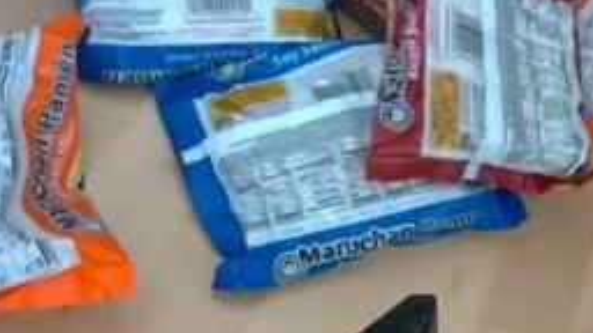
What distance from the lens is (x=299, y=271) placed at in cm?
34.3

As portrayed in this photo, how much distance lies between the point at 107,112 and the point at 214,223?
77 millimetres

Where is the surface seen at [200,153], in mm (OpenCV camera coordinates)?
(-42, -6, 368)

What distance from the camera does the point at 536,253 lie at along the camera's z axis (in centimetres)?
37.8

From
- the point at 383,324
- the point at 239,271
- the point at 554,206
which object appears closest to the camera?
the point at 383,324

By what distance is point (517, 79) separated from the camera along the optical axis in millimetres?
361

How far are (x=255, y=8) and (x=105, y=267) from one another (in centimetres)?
15.1

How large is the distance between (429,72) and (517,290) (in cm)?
11.9

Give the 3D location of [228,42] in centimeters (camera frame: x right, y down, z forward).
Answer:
(-3.0, -6.0, 38.2)

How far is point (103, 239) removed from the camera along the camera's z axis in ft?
1.017

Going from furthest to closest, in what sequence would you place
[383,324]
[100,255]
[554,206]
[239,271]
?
1. [554,206]
2. [239,271]
3. [100,255]
4. [383,324]

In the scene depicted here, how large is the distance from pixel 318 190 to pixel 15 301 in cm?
12.6

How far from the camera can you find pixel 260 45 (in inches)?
15.15

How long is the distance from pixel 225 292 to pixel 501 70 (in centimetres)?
16.7

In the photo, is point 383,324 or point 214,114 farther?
point 214,114

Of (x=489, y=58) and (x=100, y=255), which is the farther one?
(x=489, y=58)

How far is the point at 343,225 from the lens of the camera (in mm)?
343

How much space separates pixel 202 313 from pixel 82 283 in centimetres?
5.9

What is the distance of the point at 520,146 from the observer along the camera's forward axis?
341mm

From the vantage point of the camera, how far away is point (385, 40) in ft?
1.254

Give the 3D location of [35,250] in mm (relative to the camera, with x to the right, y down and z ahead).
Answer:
(-91, 31, 300)

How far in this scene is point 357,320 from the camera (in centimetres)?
34.7

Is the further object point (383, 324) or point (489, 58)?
point (489, 58)
